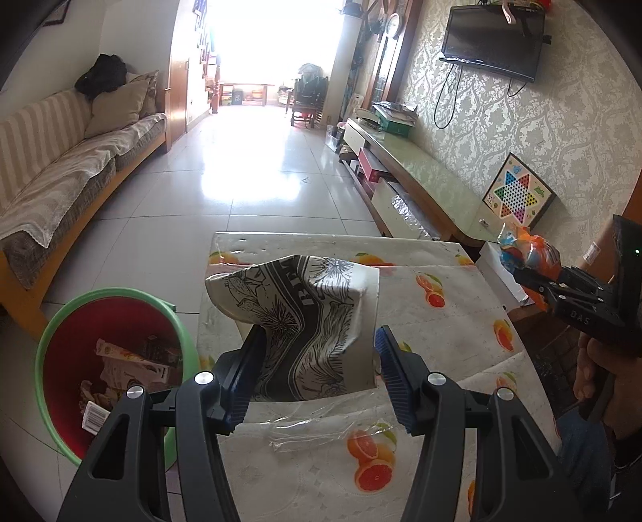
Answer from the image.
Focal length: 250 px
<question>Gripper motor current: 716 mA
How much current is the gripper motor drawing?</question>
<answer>716 mA</answer>
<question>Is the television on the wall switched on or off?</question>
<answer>Its screen is dark, so it looks switched off.</answer>
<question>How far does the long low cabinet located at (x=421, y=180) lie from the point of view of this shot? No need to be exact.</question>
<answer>I'd estimate 93cm.</answer>
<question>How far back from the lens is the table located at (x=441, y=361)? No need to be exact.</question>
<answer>Approximately 30cm.</answer>
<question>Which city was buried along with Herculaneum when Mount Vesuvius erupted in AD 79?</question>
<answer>Pompeii was buried in that eruption.</answer>
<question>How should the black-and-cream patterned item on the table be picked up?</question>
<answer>Pinch it gently by a raised edge, so that it doesn't crumple and the table cover isn't caught with it.</answer>
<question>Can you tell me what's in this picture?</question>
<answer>It shows a living room with a tiled floor, a long wooden seat along the left, a wall-mounted screen on the right, and gripper jaws in front of a table with a fruit-patterned cover and a patterned sheet-like item on it.</answer>
